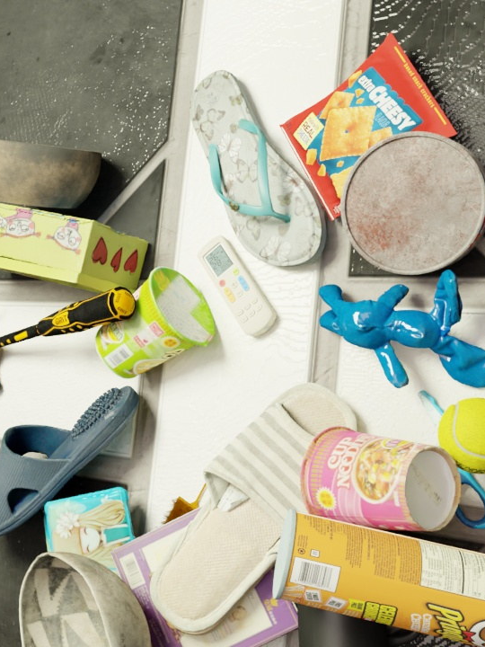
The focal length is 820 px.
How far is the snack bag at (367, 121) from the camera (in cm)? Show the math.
Endpoints: (302, 168), (424, 82)
Real size ≈ 15.0 cm
Apparent size = sqrt((424 - 302)^2 + (168 - 82)^2) = 149 px
Depth = focal length * real size / apparent size = 820 * 15.0 / 149 = 82.6 cm
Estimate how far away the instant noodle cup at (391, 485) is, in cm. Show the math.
Endpoints: (301, 466), (459, 498)
Real size ≈ 14.0 cm
Apparent size = sqrt((459 - 301)^2 + (498 - 466)^2) = 161 px
Depth = focal length * real size / apparent size = 820 * 14.0 / 161 = 71.3 cm
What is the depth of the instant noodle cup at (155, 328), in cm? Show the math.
Endpoints: (197, 288), (113, 372)
Real size ≈ 13.1 cm
Apparent size = sqrt((197 - 113)^2 + (372 - 288)^2) = 119 px
Depth = focal length * real size / apparent size = 820 * 13.1 / 119 = 90.3 cm
